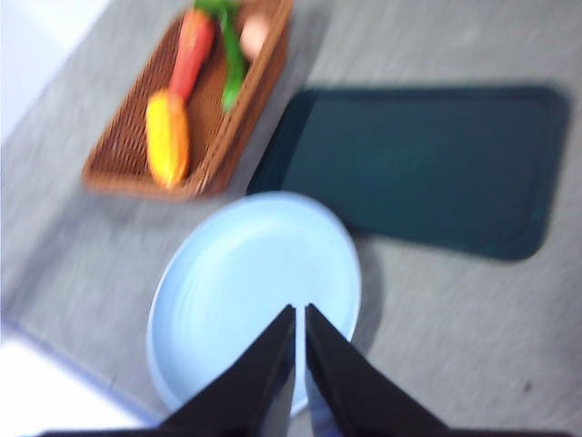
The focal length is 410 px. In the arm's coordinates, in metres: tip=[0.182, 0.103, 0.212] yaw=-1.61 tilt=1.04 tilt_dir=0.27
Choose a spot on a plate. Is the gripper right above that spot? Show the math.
Plate: at (271, 250)
Going straight down, the gripper lands at: (434, 411)
Error right in the image ≈ -0.123 m
Error up in the image ≈ 0.144 m
Image right, in the arm's axes = (cos(yaw), sin(yaw)) = (cos(-1.61), sin(-1.61)) = (-0.039, -0.999)
Image up, in the arm's axes = (-sin(yaw), cos(yaw)) = (0.999, -0.039)
Move = error right × image right + error up × image up = -0.123 × (-0.039, -0.999) + 0.144 × (0.999, -0.039) = (0.149, 0.117) m
Target = tip + move = (0.182, 0.103) + (0.149, 0.117) = (0.331, 0.220) m
Distance to move = √(0.149² + 0.117²) = 0.189 m
Lined up (within 0.02 m)? 0.189 ≥ 0.02, so no
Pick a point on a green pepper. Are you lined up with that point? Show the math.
Green pepper: at (235, 70)
Going straight down, the gripper lands at: (434, 411)
Error right in the image ≈ -0.152 m
Error up in the image ≈ 0.365 m
Image right, in the arm's axes = (cos(yaw), sin(yaw)) = (cos(-1.61), sin(-1.61)) = (-0.039, -0.999)
Image up, in the arm's axes = (-sin(yaw), cos(yaw)) = (0.999, -0.039)
Move = error right × image right + error up × image up = -0.152 × (-0.039, -0.999) + 0.365 × (0.999, -0.039) = (0.371, 0.138) m
Target = tip + move = (0.182, 0.103) + (0.371, 0.138) = (0.553, 0.241) m
Distance to move = √(0.371² + 0.138²) = 0.396 m
Lined up (within 0.02 m)? 0.396 ≥ 0.02, so no
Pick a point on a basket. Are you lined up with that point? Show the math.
Basket: at (115, 166)
Going straight down, the gripper lands at: (434, 411)
Error right in the image ≈ -0.316 m
Error up in the image ≈ 0.283 m
Image right, in the arm's axes = (cos(yaw), sin(yaw)) = (cos(-1.61), sin(-1.61)) = (-0.039, -0.999)
Image up, in the arm's axes = (-sin(yaw), cos(yaw)) = (0.999, -0.039)
Move = error right × image right + error up × image up = -0.316 × (-0.039, -0.999) + 0.283 × (0.999, -0.039) = (0.295, 0.305) m
Target = tip + move = (0.182, 0.103) + (0.295, 0.305) = (0.477, 0.408) m
Distance to move = √(0.295² + 0.305²) = 0.424 m
Lined up (within 0.02 m)? 0.424 ≥ 0.02, so no
